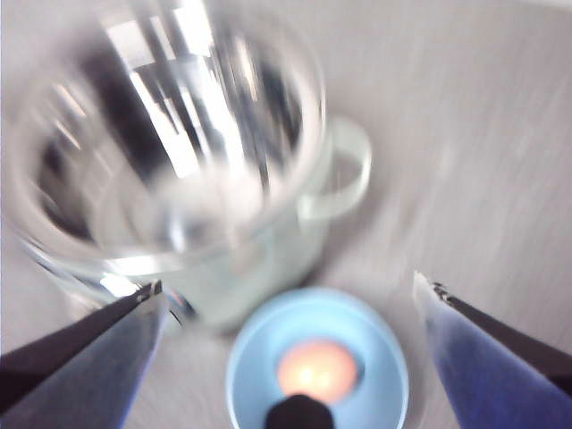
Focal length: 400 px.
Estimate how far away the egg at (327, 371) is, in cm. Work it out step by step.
Real size ≈ 6.1 cm
Endpoints: (280, 362), (357, 378)
Size in pixels = √((357 - 280)² + (378 - 362)²) = 79 px
Depth = focal length · real size / size in pixels = 400 · 6.1 / 79 = 30.9 cm
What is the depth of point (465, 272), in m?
0.366
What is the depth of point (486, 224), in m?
0.390
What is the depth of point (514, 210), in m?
0.396
